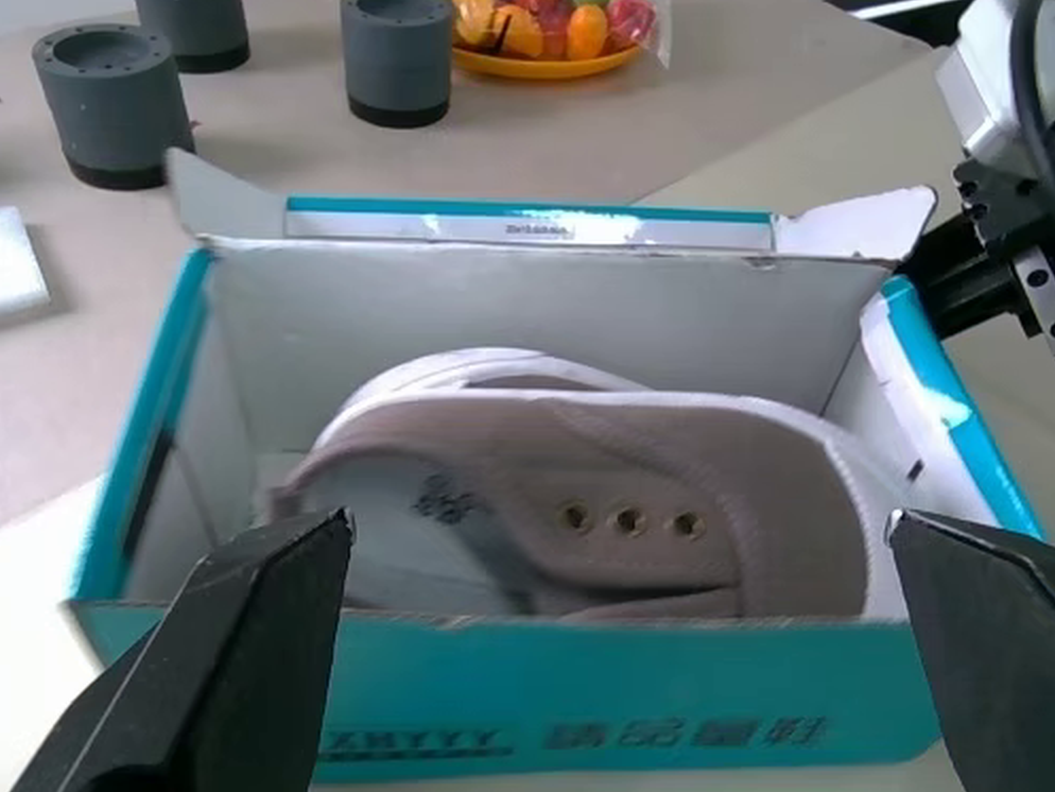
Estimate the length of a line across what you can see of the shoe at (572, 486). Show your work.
Physical span ~ 14.6 cm
Opposite edges: (292, 474), (903, 502)
Span in pixels = sqrt((903 - 292)**2 + (502 - 474)**2) = 612 px
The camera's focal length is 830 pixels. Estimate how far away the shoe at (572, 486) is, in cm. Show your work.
Depth = focal length * physical span / span in pixels = 830 * 14.6 / 612 = 19.8 cm
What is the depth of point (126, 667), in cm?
6.6
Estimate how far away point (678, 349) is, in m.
0.257
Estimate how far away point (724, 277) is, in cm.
24.0
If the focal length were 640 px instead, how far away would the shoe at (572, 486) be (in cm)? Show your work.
Depth = focal length * physical span / span in pixels = 640 * 14.6 / 612 = 15.3 cm
